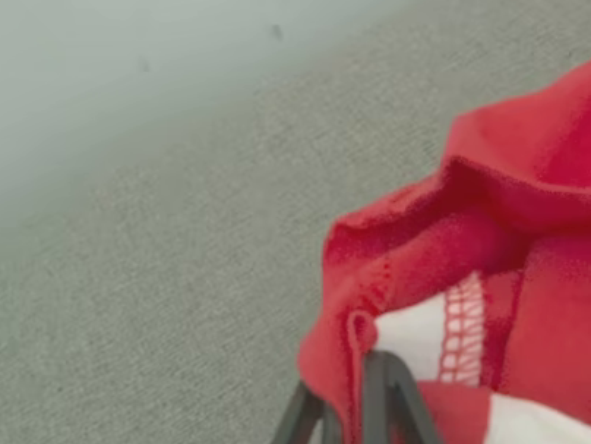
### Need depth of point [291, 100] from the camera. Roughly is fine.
328 mm

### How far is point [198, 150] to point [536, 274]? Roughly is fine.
240 mm

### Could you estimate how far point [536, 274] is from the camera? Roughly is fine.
101 mm

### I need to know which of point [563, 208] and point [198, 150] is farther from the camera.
point [198, 150]

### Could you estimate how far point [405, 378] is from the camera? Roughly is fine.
88 mm

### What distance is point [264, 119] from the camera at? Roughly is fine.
324 mm

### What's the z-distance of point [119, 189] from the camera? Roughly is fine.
322 mm

